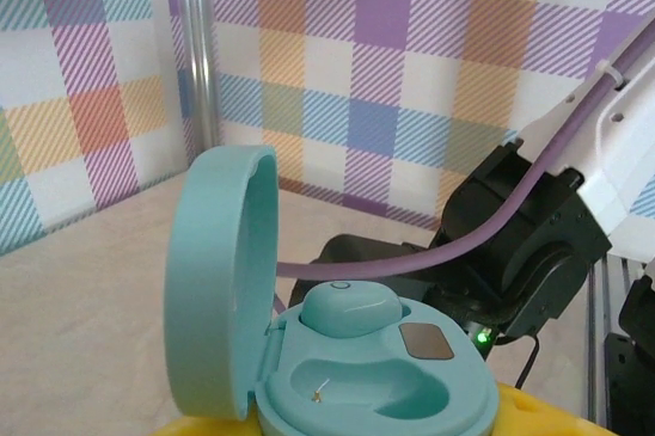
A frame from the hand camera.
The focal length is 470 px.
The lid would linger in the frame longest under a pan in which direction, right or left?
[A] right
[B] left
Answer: B
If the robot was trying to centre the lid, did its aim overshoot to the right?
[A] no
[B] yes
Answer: B
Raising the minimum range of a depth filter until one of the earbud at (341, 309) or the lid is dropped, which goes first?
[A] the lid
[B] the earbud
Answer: A
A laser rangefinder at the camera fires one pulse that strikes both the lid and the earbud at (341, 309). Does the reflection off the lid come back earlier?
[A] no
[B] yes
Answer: B
